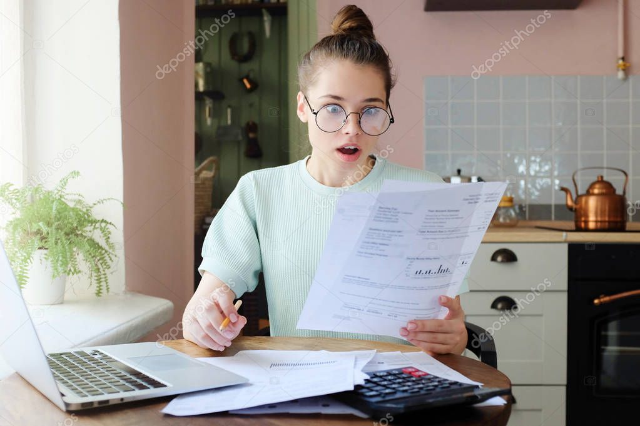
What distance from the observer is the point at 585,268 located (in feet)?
8.13

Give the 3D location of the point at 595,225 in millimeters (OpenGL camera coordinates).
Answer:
(1142, -51, -2584)

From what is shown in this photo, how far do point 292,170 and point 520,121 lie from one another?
1.94 m

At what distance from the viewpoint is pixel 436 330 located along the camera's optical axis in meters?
1.04

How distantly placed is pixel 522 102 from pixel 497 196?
2.37 meters

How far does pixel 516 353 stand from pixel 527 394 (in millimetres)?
165

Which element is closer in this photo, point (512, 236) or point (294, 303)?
point (294, 303)

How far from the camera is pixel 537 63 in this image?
10.1 ft

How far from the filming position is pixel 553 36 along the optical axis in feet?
10.1

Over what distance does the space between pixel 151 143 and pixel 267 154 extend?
8.98 feet

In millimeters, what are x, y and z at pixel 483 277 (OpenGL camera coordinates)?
(661, -262, -2527)

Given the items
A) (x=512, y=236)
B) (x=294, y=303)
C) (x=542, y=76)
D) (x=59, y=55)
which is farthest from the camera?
(x=542, y=76)

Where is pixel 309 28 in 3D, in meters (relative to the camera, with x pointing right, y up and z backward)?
(-0.05, 0.93, -3.14)

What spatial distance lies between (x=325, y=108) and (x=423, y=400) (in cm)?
76

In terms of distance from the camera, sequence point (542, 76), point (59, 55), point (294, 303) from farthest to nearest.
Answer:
point (542, 76) → point (59, 55) → point (294, 303)

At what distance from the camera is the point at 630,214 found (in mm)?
3043

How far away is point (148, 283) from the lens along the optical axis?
2.10 m

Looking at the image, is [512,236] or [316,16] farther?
[316,16]

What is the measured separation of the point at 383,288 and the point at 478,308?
5.63ft

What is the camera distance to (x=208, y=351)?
105 centimetres

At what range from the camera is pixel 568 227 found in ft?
9.29

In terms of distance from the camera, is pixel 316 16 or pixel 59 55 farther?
pixel 316 16

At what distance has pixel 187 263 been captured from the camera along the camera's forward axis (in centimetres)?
269
